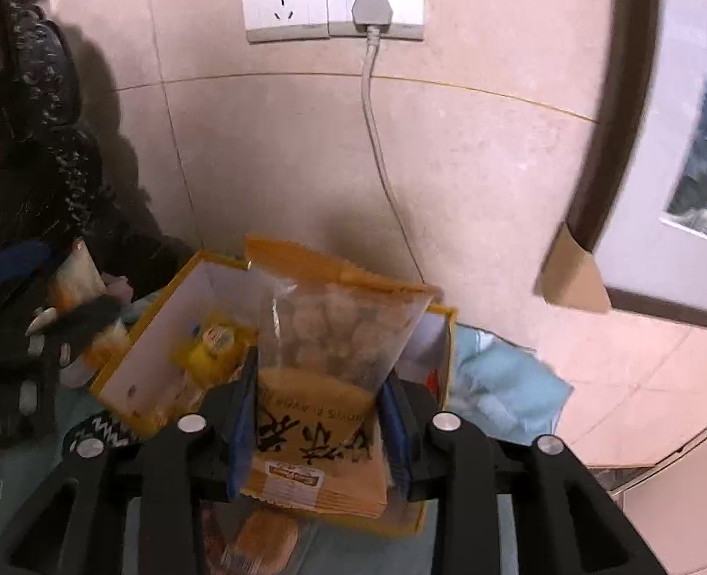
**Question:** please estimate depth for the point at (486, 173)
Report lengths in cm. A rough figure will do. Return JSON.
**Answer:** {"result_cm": 32}

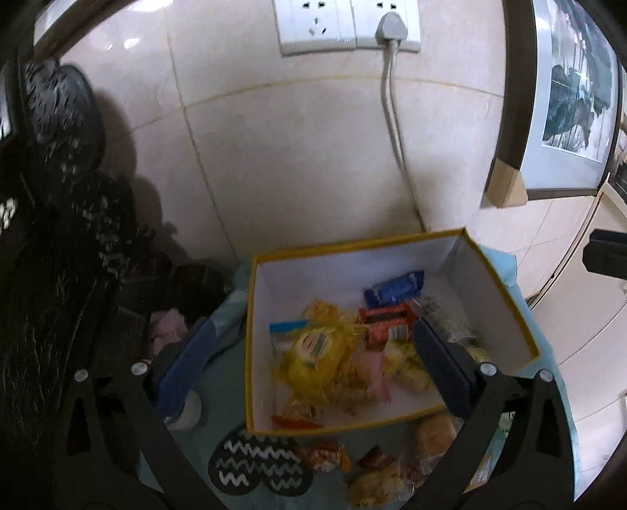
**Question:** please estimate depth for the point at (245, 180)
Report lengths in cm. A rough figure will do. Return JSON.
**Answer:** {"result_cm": 31}

